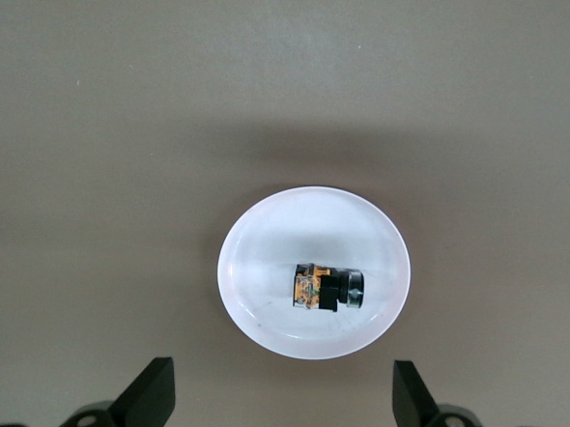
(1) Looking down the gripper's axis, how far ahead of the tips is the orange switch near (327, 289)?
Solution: Around 185mm to go.
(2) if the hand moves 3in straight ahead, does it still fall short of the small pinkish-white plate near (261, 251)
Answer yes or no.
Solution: Yes
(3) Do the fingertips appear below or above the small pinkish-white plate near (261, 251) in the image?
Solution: In the image, the fingertips are below the small pinkish-white plate near (261, 251).
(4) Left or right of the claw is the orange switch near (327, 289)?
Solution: Right.
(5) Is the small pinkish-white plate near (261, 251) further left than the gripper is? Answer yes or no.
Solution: Yes
